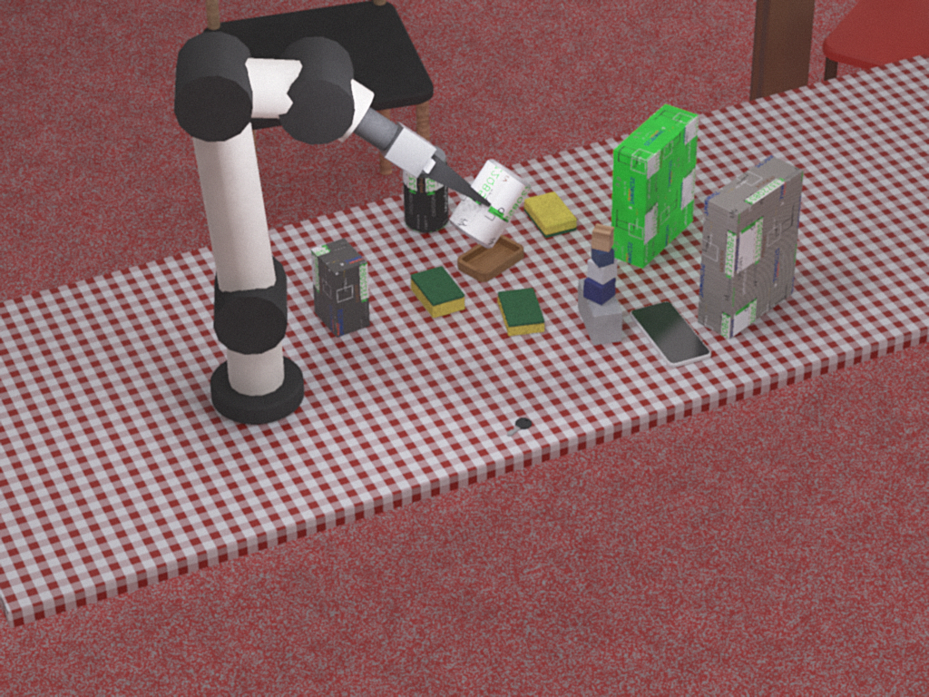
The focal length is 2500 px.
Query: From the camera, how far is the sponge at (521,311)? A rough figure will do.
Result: 3.9 m
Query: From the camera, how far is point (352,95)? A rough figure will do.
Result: 3.5 m
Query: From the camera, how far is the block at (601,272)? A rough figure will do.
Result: 3.8 m
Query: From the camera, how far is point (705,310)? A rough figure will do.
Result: 3.9 m
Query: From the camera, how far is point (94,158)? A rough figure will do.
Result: 6.0 m
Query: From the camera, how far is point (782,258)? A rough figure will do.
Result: 3.9 m
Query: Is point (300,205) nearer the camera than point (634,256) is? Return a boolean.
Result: false
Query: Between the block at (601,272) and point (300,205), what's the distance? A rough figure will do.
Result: 2.1 m
